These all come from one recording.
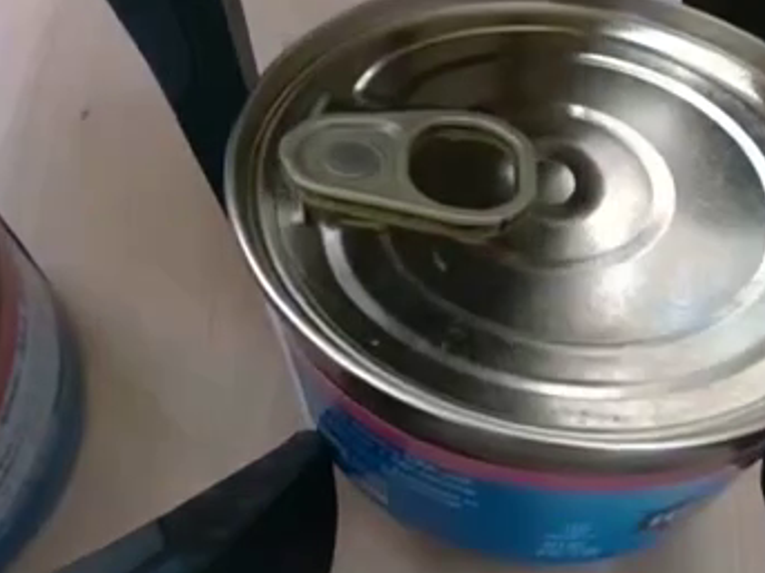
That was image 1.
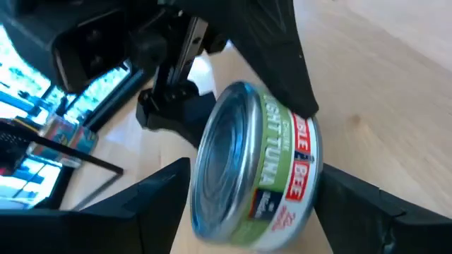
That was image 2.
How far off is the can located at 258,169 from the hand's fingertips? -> 2.6 cm
